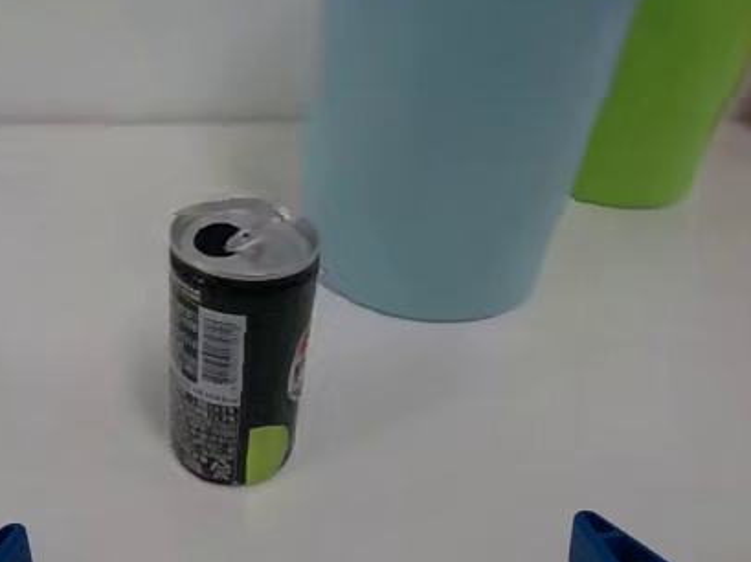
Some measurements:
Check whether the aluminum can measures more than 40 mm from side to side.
yes
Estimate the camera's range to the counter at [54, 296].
In camera coordinates, the counter has a depth of 393 mm.
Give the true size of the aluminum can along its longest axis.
The estimate for the length of the aluminum can is 113 mm.
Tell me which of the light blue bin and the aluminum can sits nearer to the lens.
Depth-wise, of the light blue bin and the aluminum can, the nearer is the aluminum can.
